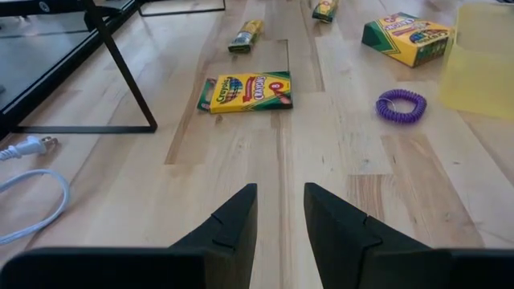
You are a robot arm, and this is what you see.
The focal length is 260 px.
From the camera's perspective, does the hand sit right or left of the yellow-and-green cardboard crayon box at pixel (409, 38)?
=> left
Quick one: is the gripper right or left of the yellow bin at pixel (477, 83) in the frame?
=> left
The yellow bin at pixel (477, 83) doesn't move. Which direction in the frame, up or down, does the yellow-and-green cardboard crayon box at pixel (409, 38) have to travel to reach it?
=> down
